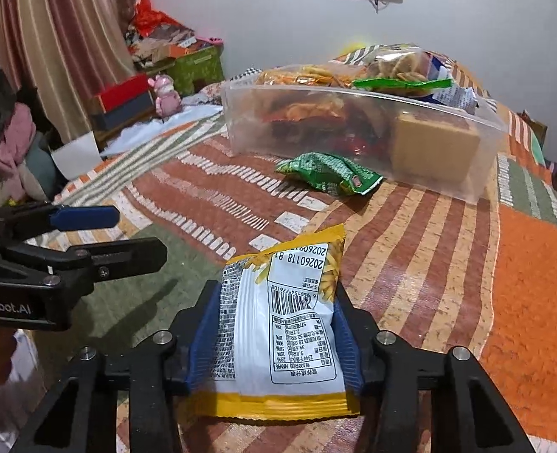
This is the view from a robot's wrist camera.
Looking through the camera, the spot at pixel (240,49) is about 154.9 centimeters away.
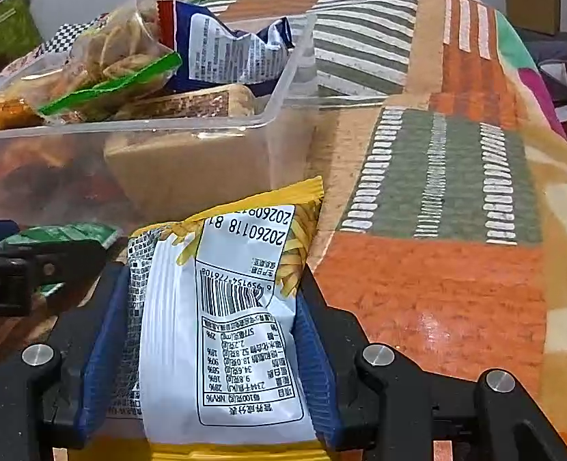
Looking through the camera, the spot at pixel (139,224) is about 21.4 centimeters away.
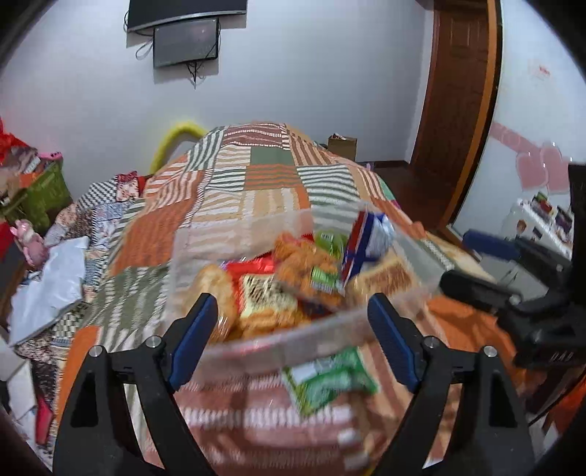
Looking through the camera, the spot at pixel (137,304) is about 23.3 centimeters away.
